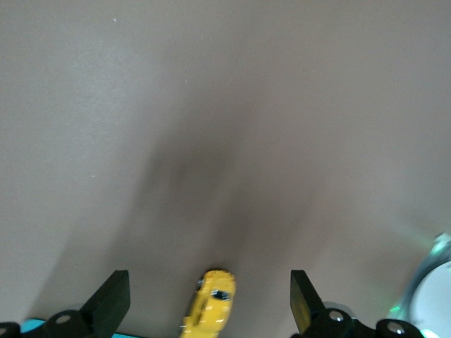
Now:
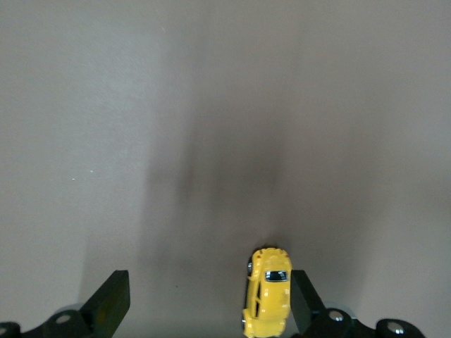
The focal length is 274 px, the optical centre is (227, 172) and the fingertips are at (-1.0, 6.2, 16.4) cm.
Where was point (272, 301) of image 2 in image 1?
[212, 315]
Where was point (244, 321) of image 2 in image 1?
[183, 326]
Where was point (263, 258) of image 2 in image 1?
[215, 278]
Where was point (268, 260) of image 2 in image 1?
[218, 281]
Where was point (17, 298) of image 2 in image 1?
out of view
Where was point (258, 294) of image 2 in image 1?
[202, 306]
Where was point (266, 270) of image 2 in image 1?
[214, 288]
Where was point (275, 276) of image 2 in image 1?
[220, 295]
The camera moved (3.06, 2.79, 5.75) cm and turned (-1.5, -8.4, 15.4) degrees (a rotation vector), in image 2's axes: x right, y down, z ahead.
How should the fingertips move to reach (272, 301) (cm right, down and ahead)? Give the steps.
Same point in image 1: (212, 315)
Lens distortion: small
Without the rotation = (212, 315) rotated by (1.5, 8.4, -15.4) degrees = (289, 301)
Parallax in x = 289 - 272 = 17 px
Pixels from centre = 289 - 227 = 62 px
Depth = (focal length · move right - pixels from centre · move ahead) / parallax = (274 · 3.06 - 62 · 5.75) / 17 = (838.44 - 356.5) / 17 = 481.94 / 17 = 28.3 cm
Right of the camera ≈ 4.7 cm
Down from the camera ≈ 13.6 cm
Offset = (right, down, depth) - fingertips = (4.7, 13.6, 28.3) - (-1.0, 6.2, 16.4) = (5.7, 7.4, 11.9) cm
Would closing now pinch that exact spot? no
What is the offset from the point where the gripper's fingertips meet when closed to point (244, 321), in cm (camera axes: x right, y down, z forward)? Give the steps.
Same point in image 1: (183, 326)
Lens distortion: small
Without the rotation = (183, 326) rotated by (1.5, 8.4, -15.4) degrees = (264, 317)
Parallax in x = 264 - 244 = 20 px
Pixels from centre = 264 - 227 = 37 px
Depth = (focal length · move right - pixels from centre · move ahead) / parallax = (274 · 3.06 - 37 · 5.75) / 20 = (838.44 - 212.75) / 20 = 625.69 / 20 = 31.3 cm
Right of the camera ≈ 2.0 cm
Down from the camera ≈ 17.3 cm
Offset = (right, down, depth) - fingertips = (2.0, 17.3, 31.3) - (-1.0, 6.2, 16.4) = (3.0, 11.1, 14.9) cm
Would closing now pinch that exact spot? no
